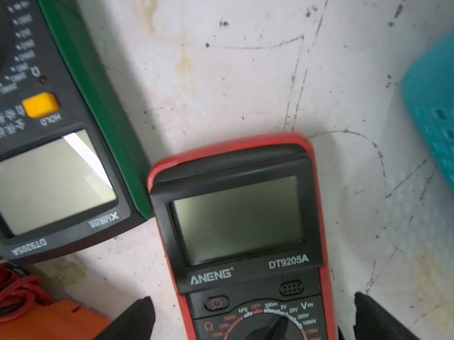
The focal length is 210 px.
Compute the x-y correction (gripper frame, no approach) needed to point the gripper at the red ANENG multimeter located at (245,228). 0.1 inches left, 0.9 inches up
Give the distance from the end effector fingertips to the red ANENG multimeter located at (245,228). approx. 1.3 inches
